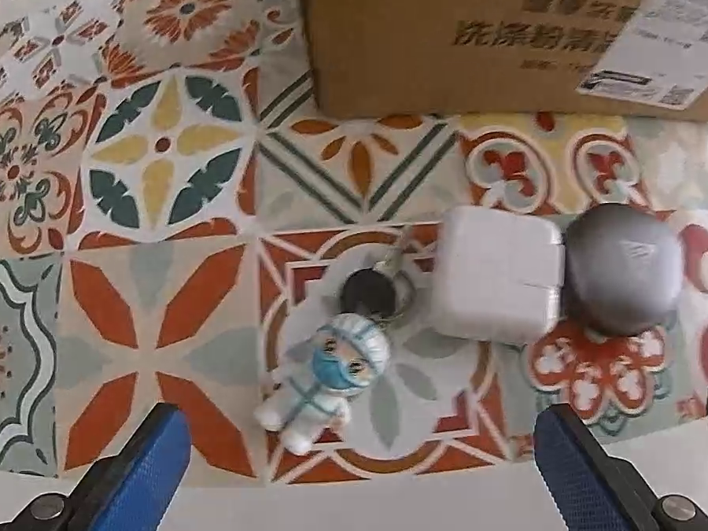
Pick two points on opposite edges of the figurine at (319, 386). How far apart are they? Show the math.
Real size ≈ 4.8 cm
Edges: (281, 429), (377, 324)
Size in pixels = √((377 − 281)² + (429 − 324)²) = 142 px
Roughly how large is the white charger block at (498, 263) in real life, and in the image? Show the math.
Real size ≈ 4.6 cm
Edges: (489, 340), (505, 211)
Size in pixels = √((505 − 489)² + (340 − 211)²) = 130 px
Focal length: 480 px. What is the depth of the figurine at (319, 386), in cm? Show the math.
Distance = focal length × real size ÷ size in pixels = 480 × 4.8 ÷ 142 = 16.2 cm
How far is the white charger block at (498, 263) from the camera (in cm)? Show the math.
Distance = focal length × real size ÷ size in pixels = 480 × 4.6 ÷ 130 = 17.0 cm
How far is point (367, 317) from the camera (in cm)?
17.7
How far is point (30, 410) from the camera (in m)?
0.168
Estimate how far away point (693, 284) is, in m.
0.188
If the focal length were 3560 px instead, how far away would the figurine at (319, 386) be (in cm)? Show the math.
Distance = focal length × real size ÷ size in pixels = 3560 × 4.8 ÷ 142 = 120.3 cm
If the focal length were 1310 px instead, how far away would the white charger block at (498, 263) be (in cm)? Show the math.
Distance = focal length × real size ÷ size in pixels = 1310 × 4.6 ÷ 130 = 46.4 cm
